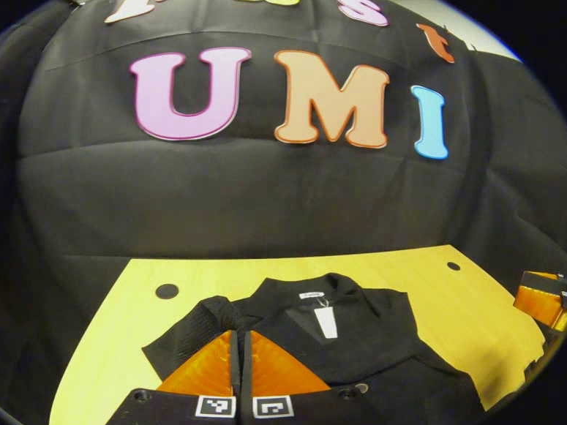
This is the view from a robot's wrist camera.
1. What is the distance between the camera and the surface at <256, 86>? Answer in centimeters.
I'd say 34.6 cm.
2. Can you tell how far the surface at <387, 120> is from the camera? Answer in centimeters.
Estimated at 40.8 cm.
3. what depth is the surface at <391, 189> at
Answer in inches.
18.3 in.
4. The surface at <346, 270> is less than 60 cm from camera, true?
yep
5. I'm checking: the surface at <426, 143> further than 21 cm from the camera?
yep
